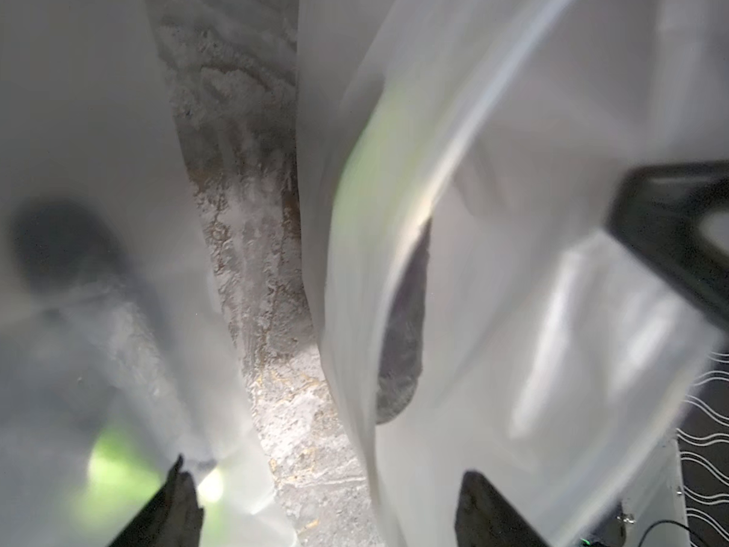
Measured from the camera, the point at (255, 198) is twenty-three centimetres away.
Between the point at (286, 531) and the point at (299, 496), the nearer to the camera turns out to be the point at (286, 531).
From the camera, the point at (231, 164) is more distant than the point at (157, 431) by four centimetres.
